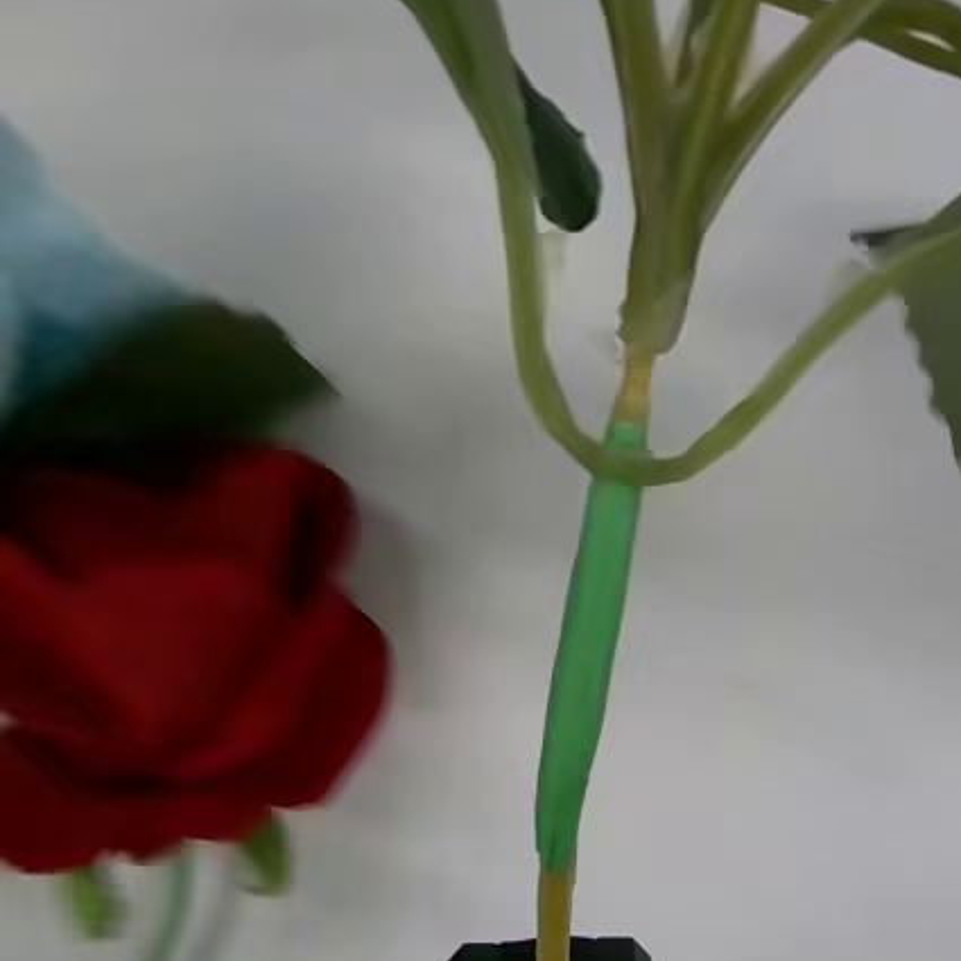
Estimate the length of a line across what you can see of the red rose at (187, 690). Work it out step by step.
True size ≈ 6.2 cm
Edges: (167, 487), (202, 838)
Size in pixels = sqrt((202 - 167)^2 + (838 - 487)^2) = 353 px
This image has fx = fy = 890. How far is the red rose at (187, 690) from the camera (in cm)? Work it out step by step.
Distance from the camera = focal length * true size / size in pixels = 890 * 6.2 / 353 = 15.6 cm
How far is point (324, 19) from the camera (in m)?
0.220
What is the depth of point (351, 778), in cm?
20.2
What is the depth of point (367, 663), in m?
0.187
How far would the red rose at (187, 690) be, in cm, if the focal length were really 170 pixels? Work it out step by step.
Distance from the camera = focal length * true size / size in pixels = 170 * 6.2 / 353 = 3.0 cm
